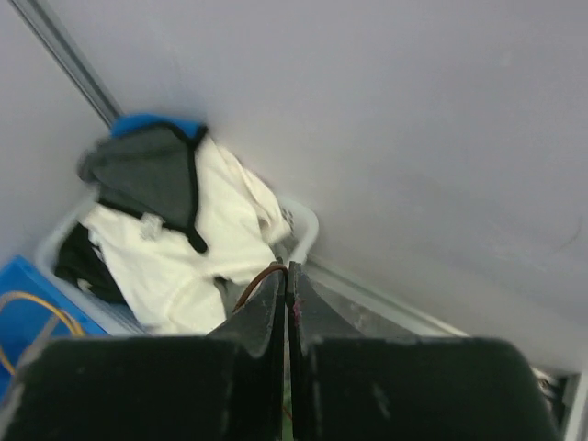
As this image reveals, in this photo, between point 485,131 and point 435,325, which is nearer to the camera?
point 485,131

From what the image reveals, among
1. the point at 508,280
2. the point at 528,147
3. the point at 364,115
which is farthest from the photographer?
the point at 508,280

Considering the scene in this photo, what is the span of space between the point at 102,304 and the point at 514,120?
1.630 feet

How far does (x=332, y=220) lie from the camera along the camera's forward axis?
459 millimetres

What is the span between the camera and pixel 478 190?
28.2 cm

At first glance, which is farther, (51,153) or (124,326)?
(51,153)

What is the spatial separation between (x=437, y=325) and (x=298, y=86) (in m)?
0.385

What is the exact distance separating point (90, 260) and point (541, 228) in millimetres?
531

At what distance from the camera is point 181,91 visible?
1.394ft

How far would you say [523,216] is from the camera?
0.276m

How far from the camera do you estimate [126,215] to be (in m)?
0.438

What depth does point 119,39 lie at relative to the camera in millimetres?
413

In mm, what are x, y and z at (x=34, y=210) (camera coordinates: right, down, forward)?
(-397, -16, 547)

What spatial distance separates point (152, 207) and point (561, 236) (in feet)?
1.318

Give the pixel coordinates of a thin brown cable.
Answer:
(260, 278)

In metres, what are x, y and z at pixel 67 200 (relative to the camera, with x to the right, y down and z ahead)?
(-0.369, -0.034, 0.585)

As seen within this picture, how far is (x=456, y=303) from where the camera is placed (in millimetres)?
445

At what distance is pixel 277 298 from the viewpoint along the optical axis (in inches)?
4.06
